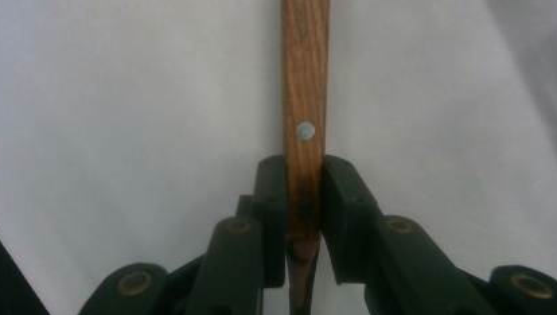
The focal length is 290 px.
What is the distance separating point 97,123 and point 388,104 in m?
0.11

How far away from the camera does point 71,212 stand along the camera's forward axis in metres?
0.11

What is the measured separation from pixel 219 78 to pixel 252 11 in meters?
0.03

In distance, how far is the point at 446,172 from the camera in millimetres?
120

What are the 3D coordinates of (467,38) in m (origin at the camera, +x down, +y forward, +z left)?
(-0.048, 0.117, -0.076)

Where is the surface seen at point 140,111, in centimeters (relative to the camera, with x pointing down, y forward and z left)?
(-1.8, 11.2, 5.3)

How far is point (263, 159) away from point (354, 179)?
4.5 cm

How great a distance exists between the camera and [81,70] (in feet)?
0.36

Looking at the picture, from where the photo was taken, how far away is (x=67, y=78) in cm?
11.0

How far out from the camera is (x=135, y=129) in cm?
11.2

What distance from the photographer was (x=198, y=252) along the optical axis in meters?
0.12

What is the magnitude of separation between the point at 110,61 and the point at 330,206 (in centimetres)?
9.7

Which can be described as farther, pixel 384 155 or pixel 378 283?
pixel 384 155

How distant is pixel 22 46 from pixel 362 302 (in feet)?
0.55

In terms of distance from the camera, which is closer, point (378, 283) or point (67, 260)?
point (378, 283)

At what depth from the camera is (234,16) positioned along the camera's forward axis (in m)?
0.11

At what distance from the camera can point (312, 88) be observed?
8.1 centimetres

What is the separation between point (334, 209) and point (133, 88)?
0.09 m

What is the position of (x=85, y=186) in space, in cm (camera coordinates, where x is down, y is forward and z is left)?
(1.1, 11.2, 7.5)

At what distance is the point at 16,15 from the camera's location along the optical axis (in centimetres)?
10.8
